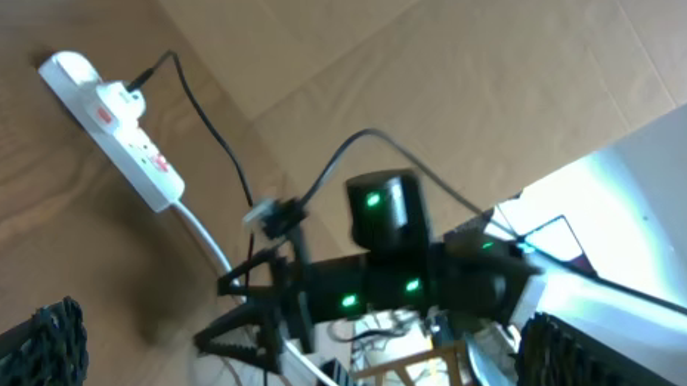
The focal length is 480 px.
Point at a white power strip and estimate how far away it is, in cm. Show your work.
Pixel: (108, 108)
Opposite edges: (62, 51), (180, 193)
Apparent size = sqrt((180 - 62)**2 + (193 - 51)**2) = 185 px
Actual size ~ 20.6 cm
Distance = focal length * actual size / apparent size = 480 * 20.6 / 185 = 53.4 cm
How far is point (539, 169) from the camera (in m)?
0.91
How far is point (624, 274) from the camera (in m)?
3.52
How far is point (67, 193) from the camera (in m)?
0.46
